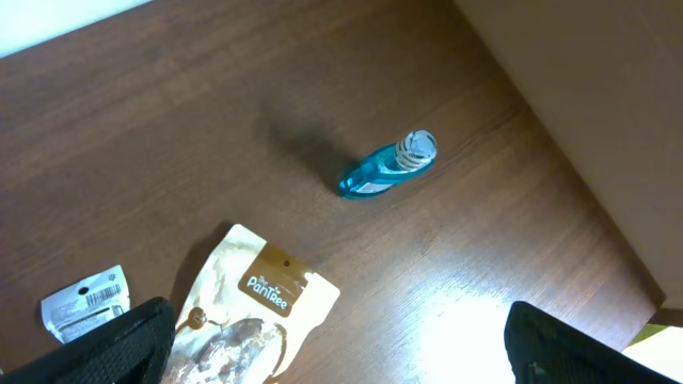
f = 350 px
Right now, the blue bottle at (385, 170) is 26.3 cm from the gripper tips.
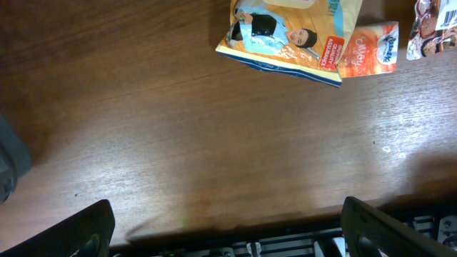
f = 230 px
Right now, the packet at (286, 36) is 18.0 cm from the gripper tips.
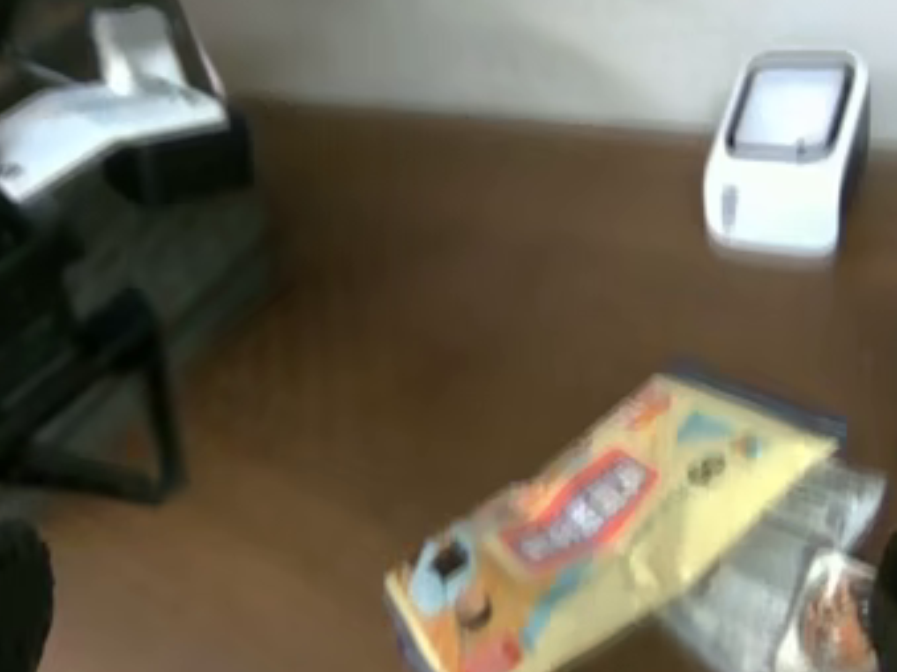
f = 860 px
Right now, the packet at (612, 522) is 35.0 cm from the gripper tips.
